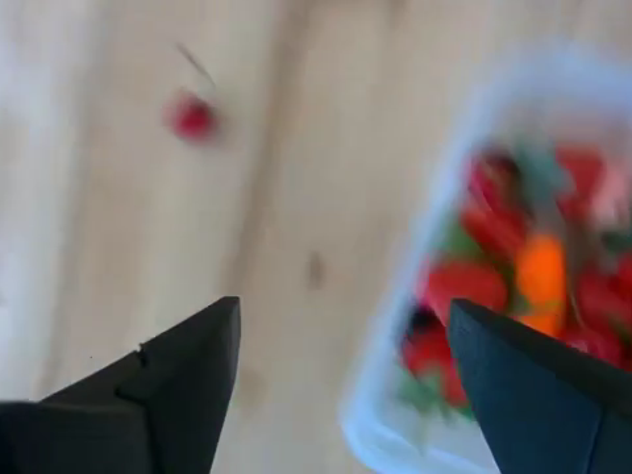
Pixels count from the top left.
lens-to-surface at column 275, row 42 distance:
8.4 in
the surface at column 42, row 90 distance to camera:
9.0 in
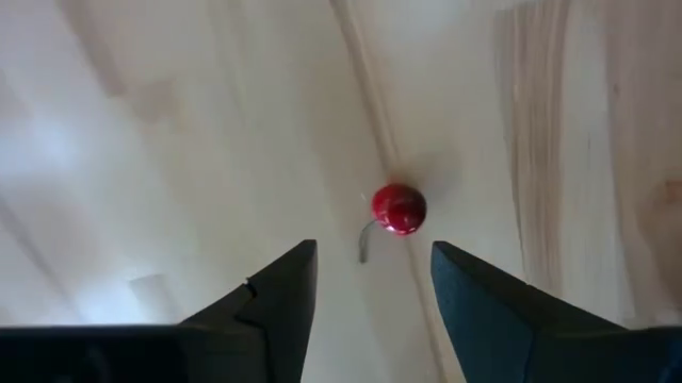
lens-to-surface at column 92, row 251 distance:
7.9 in
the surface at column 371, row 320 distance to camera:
7.8 in
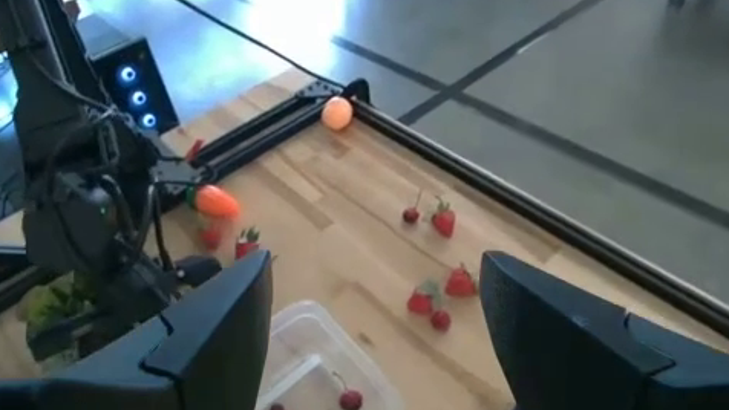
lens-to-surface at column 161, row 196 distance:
29.5 in
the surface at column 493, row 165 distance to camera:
81.0 in
